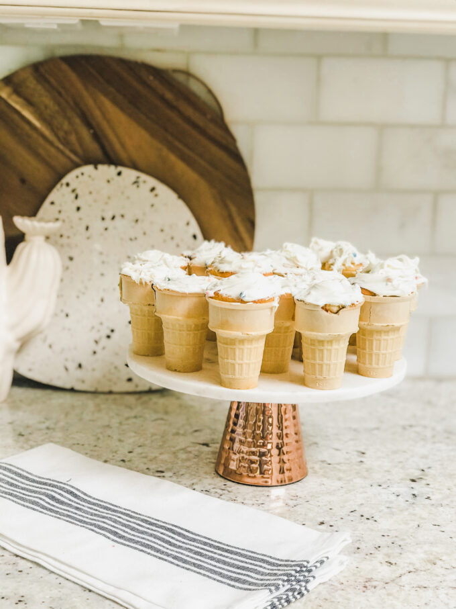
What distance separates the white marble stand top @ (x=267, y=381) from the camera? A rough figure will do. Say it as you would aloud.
Thirty-six inches
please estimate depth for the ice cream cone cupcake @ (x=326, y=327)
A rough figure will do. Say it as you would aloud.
Thirty-five inches
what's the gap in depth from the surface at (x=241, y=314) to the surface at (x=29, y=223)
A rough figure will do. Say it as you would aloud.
Eleven inches
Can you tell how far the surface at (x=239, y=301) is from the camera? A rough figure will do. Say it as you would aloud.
Thirty-four inches
